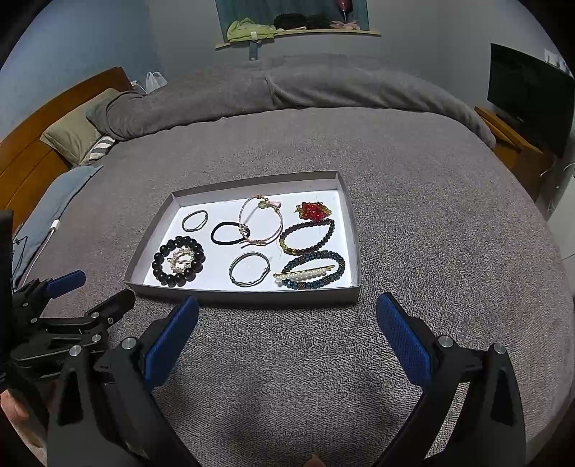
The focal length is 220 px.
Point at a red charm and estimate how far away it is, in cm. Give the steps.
Pixel: (312, 210)
Opposite edges: (297, 211), (331, 211)
Apparent size = 331 - 297 = 34 px
Actual size ≈ 4.8 cm
Depth = focal length * actual size / apparent size = 220 * 4.8 / 34 = 31.1 cm
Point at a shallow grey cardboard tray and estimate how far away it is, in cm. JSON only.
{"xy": [354, 251], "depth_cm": 23.3}
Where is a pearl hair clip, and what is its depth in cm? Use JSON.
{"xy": [304, 274], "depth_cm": 24.0}
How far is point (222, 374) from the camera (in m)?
0.19
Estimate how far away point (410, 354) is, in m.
0.07
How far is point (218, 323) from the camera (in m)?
0.22
